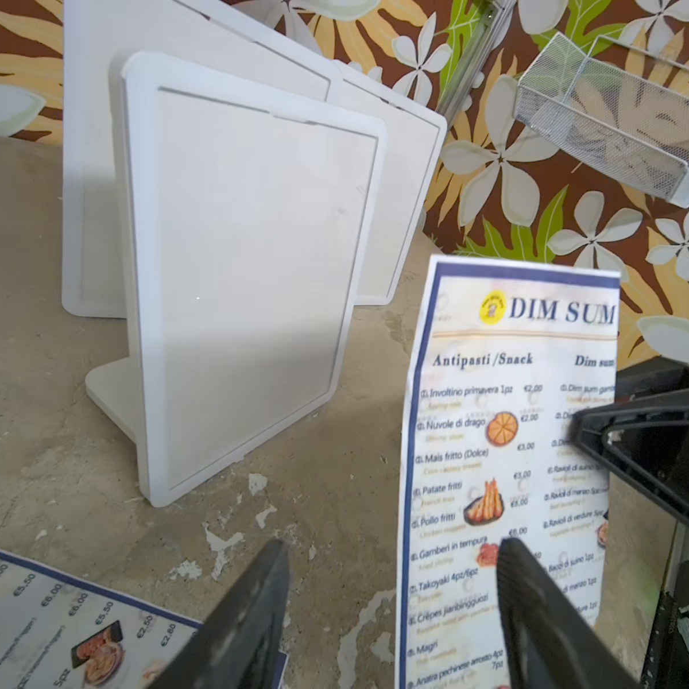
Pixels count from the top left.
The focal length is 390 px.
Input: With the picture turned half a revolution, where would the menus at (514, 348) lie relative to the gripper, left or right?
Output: left
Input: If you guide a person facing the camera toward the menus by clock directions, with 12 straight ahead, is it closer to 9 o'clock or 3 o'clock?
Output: 9 o'clock
